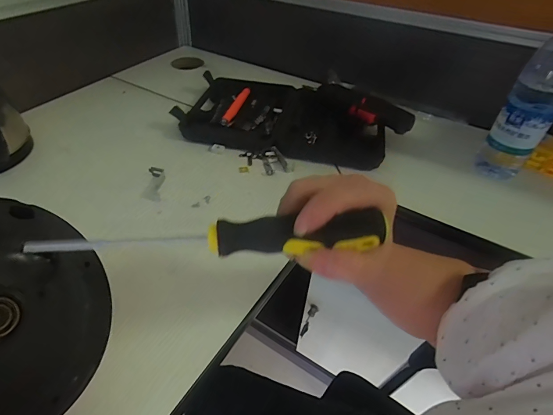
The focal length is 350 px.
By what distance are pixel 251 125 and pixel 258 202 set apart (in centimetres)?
18.7

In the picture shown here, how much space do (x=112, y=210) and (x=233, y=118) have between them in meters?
0.266

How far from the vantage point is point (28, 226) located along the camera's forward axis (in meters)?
0.232

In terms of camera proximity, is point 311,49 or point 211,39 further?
point 211,39

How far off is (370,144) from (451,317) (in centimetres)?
31.2

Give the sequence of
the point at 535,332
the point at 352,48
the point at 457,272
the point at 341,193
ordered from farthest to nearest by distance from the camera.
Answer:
1. the point at 352,48
2. the point at 457,272
3. the point at 535,332
4. the point at 341,193

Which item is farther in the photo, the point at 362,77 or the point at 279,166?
the point at 362,77

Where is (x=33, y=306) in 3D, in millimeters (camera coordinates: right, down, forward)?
(-167, 68, 229)

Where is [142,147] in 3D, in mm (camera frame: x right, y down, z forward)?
(-226, -102, 572)

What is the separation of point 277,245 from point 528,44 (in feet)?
1.910

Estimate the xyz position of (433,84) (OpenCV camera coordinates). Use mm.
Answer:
(263, -208, 611)

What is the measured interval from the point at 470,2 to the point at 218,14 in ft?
1.869

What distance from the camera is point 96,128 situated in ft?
1.973

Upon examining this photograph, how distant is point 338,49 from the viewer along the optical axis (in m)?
0.715

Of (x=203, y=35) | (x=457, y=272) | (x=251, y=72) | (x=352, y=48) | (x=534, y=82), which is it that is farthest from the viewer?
(x=203, y=35)

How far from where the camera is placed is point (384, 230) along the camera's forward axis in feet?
0.701

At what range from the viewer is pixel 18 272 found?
22.4cm

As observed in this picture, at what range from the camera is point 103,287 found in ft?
0.876

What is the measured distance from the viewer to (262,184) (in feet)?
1.715

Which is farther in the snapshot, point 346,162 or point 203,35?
point 203,35

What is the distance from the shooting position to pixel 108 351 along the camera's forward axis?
0.320 meters

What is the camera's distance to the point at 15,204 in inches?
8.95
